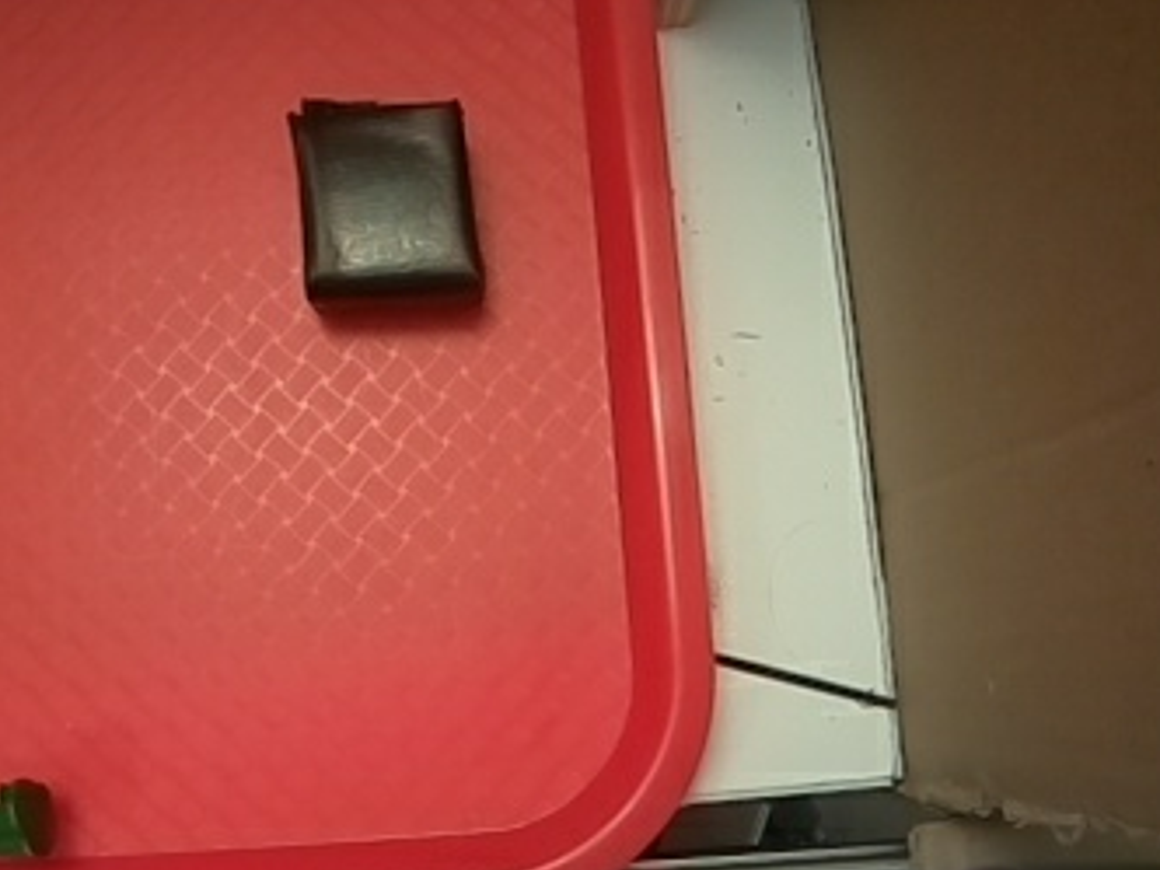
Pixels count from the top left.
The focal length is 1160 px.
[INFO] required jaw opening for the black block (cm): 4.4
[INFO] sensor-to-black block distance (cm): 30.2
